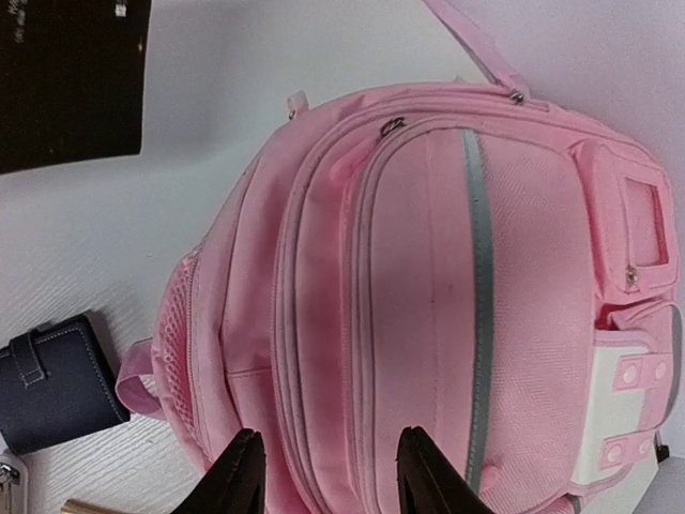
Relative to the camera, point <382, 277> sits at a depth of 15.3 centimeters.
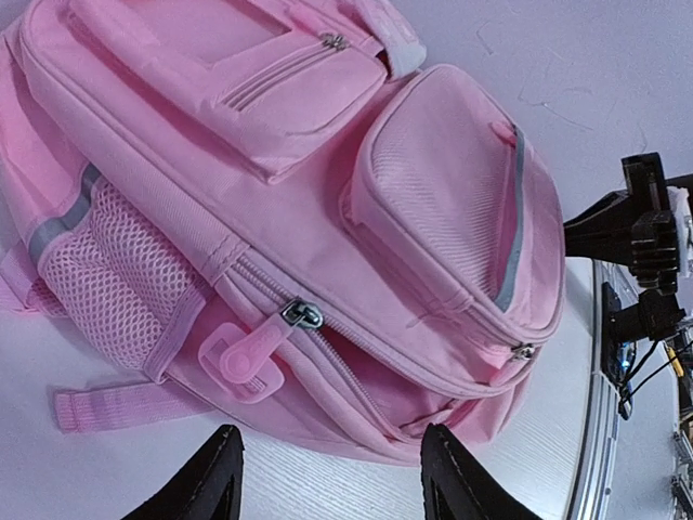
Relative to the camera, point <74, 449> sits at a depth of 15.9 centimeters.
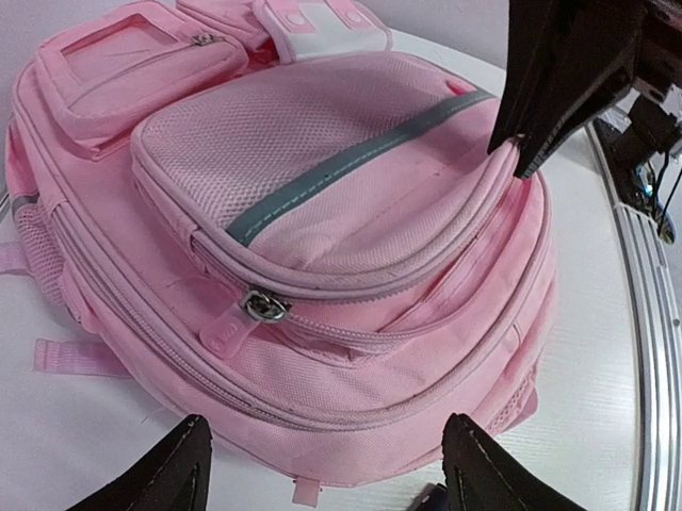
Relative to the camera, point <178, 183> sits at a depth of 12.8 centimeters.
